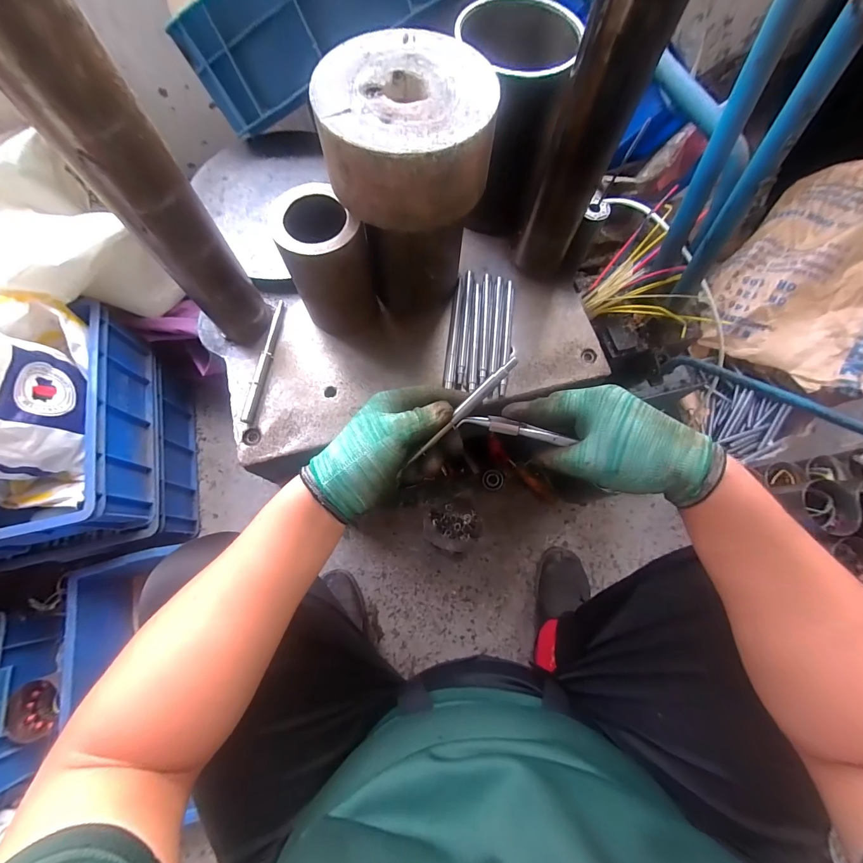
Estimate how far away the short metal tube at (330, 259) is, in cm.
41.6
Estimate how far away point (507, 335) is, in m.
0.467
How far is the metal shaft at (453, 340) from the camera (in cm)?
46.8
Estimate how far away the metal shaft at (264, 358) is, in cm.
45.0
